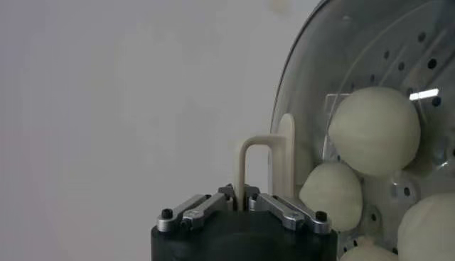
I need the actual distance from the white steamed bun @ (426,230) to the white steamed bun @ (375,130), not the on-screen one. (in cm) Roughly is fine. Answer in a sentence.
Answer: The white steamed bun @ (375,130) lies at a distance from the white steamed bun @ (426,230) of about 7 cm.
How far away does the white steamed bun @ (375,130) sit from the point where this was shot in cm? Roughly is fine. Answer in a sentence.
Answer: The depth of the white steamed bun @ (375,130) is 17 cm.
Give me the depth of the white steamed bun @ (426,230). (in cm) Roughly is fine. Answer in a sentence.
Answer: The distance between the lens and the white steamed bun @ (426,230) is 14 cm.
